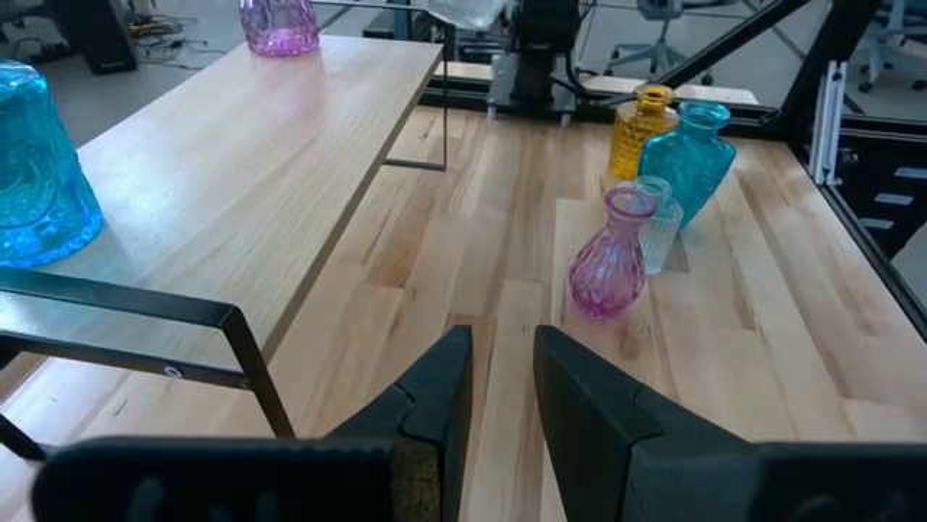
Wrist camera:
If a depth cutoff kept only the closer of the tall pink vase at 291,36 and the teal vase at 49,209, would the tall pink vase at 291,36 be cut out? Format: JSON
Answer:
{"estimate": "yes"}
Suppose someone stood far beyond both objects, looking straight back toward the camera. Which would be nearer to them, the teal vase at 49,209 or the tall pink vase at 291,36? Format: JSON
Answer:
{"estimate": "the tall pink vase"}
If I put my fingers on the right side of the teal vase at 49,209, from the camera's view, are they between the teal vase at 49,209 and the tall pink vase at 291,36? Format: JSON
Answer:
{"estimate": "yes"}
Which edge should a side-to-side scan start from, left or right, if the teal vase at 49,209 is meant to come ahead of the tall pink vase at 291,36? Format: JSON
Answer:
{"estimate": "left"}
